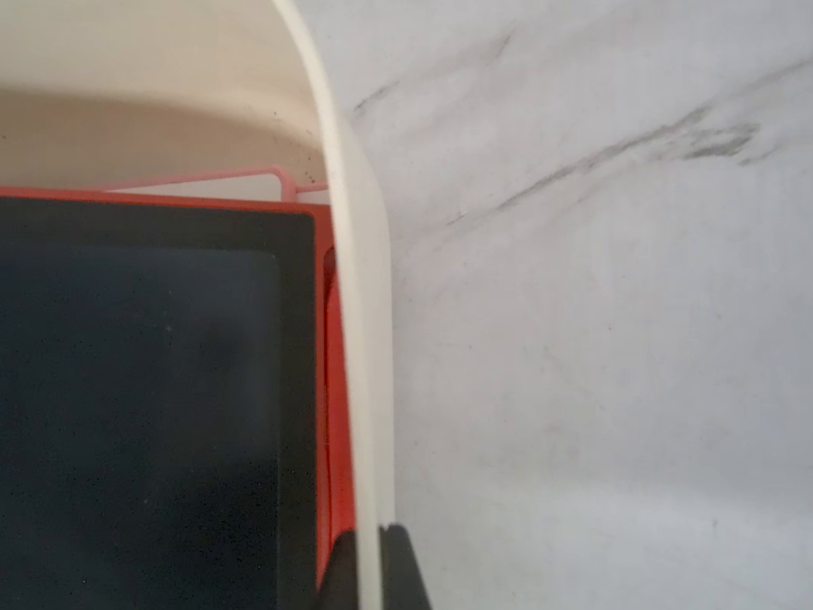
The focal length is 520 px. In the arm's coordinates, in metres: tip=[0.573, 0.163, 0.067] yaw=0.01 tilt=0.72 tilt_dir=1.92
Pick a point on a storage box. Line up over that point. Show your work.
Storage box: at (34, 30)
Going straight down, the gripper lands at: (374, 557)
Offset right in the image ≈ -0.061 m
Offset up in the image ≈ 0.092 m
Image right, in the arm's axes = (cos(yaw), sin(yaw)) = (cos(0.01), sin(0.01)) = (1.000, 0.010)
Image up, in the arm's axes = (-sin(yaw), cos(yaw)) = (-0.010, 1.000)
Move = offset right · image right + offset up · image up = -0.061 · (1.000, 0.010) + 0.092 · (-0.010, 1.000) = (-0.062, 0.091) m
Target = tip + move = (0.573, 0.163) + (-0.062, 0.091) = (0.511, 0.254) m
Length of the move = √((-0.062)² + 0.091²) = 0.110 m
Already lined up (within 0.02 m)? 0.110 ≥ 0.02, so no
